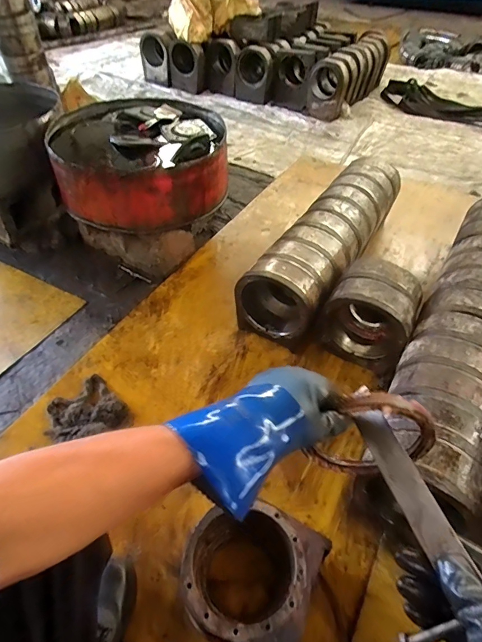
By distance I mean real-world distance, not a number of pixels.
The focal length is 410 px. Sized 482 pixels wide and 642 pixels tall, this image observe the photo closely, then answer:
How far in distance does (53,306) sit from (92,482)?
1058 mm

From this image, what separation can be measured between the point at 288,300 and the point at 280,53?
1.84 metres

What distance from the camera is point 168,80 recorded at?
2469mm

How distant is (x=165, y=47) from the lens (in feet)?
7.62

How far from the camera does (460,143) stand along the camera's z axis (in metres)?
2.12

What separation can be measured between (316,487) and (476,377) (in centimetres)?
41.3

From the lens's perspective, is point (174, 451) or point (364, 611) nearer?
point (174, 451)

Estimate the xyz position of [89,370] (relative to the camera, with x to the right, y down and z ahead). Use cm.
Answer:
(-40.2, 13.1, 109.1)

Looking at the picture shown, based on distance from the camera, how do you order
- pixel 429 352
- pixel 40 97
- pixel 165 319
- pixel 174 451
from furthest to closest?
pixel 40 97
pixel 165 319
pixel 429 352
pixel 174 451

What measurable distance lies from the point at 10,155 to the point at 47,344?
0.62 m

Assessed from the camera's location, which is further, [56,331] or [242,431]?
[56,331]

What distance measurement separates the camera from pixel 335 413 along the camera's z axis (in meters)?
0.46

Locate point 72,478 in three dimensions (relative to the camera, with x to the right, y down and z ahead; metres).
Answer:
(-0.128, 0.120, 0.311)

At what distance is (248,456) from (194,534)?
468 mm

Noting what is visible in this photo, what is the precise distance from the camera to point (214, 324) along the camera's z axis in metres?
1.25

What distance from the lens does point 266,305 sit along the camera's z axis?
1163 mm

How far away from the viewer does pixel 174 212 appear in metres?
1.21

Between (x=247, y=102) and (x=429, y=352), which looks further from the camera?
(x=247, y=102)

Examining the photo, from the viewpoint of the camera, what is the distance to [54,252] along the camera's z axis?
4.631ft

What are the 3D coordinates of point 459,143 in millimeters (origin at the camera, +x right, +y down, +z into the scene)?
(1137, -921, 2128)

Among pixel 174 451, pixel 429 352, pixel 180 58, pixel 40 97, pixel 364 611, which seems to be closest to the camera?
pixel 174 451

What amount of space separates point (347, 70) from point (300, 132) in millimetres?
408

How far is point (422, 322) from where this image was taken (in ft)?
3.37
